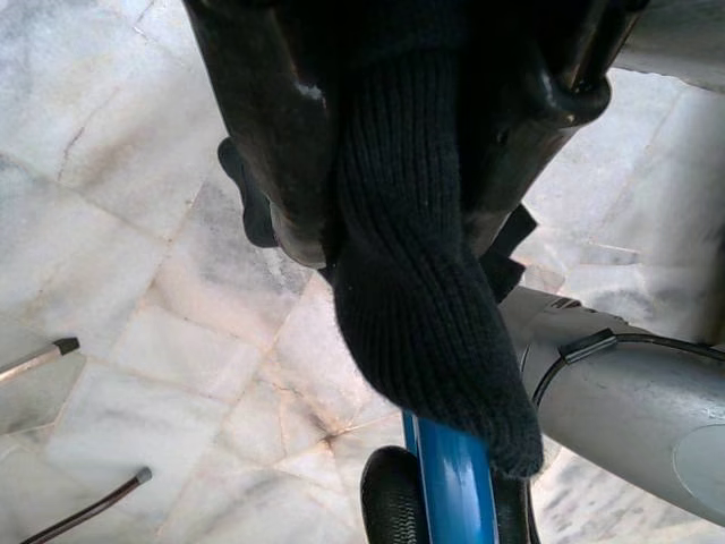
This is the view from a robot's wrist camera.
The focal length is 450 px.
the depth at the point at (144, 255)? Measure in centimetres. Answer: Close to 79.9 centimetres.
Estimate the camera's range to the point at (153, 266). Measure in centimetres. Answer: Around 80.9 centimetres.
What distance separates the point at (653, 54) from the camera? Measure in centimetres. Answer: I'd say 27.3 centimetres.
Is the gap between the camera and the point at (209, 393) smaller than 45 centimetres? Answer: no
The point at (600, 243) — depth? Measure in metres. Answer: Maybe 0.947 metres.
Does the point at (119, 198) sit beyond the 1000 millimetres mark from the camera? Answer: no
